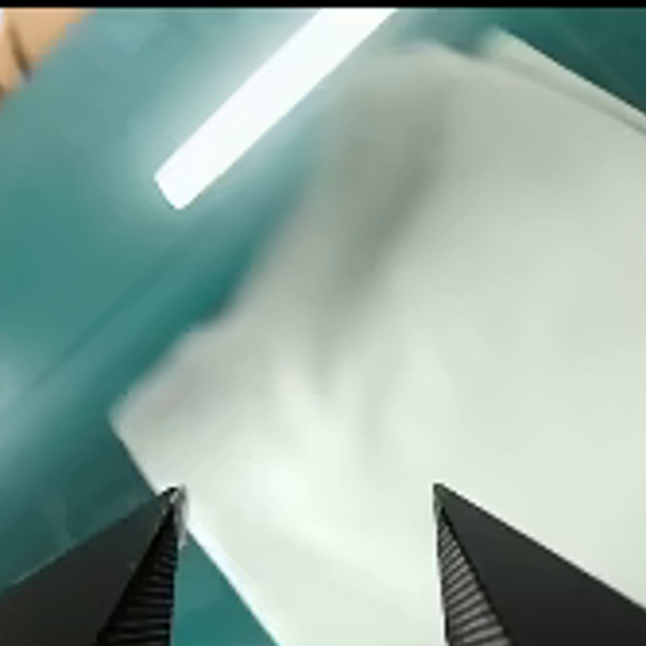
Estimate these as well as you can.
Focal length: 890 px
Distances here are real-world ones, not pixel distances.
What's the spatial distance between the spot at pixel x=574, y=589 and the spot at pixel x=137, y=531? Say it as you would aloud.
Seven centimetres.
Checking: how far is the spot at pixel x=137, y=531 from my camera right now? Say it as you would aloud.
Fourteen centimetres.
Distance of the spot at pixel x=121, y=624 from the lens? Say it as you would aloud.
Twelve centimetres.
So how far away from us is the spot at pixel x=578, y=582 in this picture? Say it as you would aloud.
Thirteen centimetres.
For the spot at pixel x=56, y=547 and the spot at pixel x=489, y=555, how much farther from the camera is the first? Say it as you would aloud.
Eighteen centimetres.
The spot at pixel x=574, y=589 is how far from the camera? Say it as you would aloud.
Thirteen centimetres.
